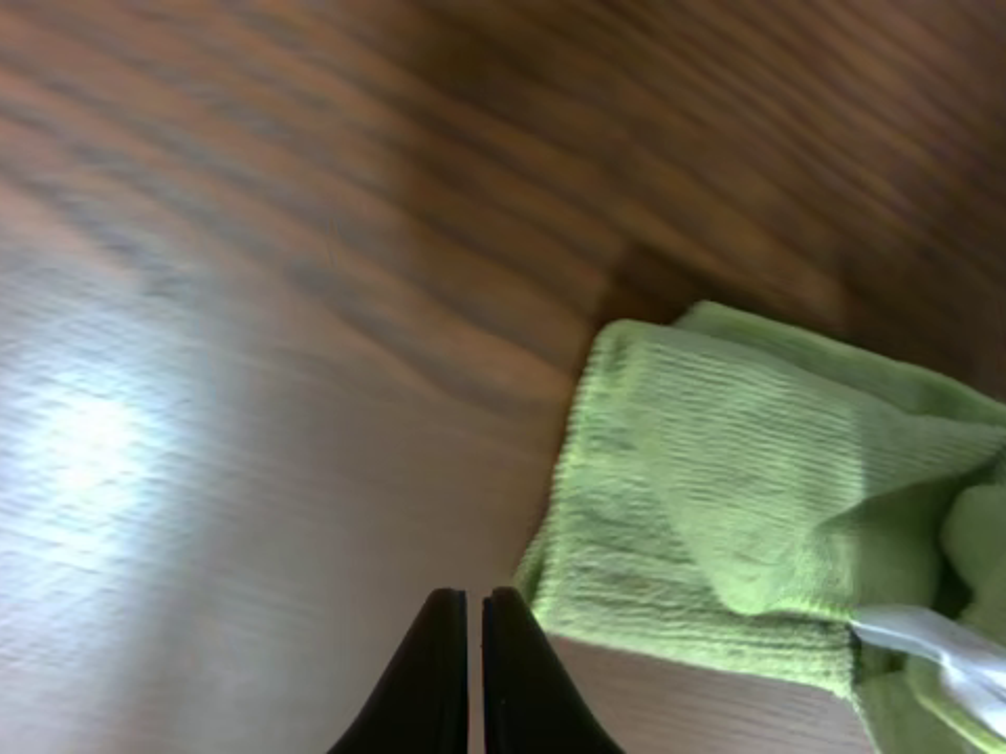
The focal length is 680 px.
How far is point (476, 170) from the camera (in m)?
0.165
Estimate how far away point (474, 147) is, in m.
0.163
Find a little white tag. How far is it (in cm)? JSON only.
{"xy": [996, 683], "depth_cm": 14.0}
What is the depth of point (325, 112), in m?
0.154
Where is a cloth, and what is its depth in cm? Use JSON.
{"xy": [797, 484], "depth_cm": 17.5}
